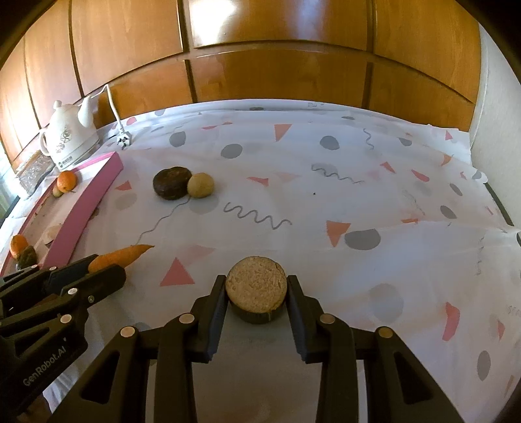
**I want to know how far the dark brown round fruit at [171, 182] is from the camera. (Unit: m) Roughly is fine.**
It's roughly 0.19 m from the lens.

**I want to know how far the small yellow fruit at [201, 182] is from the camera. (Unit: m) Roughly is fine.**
It's roughly 0.19 m from the lens.

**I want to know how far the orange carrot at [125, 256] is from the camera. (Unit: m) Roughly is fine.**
It's roughly 0.12 m from the lens.

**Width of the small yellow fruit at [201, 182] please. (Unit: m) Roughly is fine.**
My estimate is 0.03 m.

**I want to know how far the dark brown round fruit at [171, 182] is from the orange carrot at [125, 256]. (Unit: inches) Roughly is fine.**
Somewhere around 4 in.

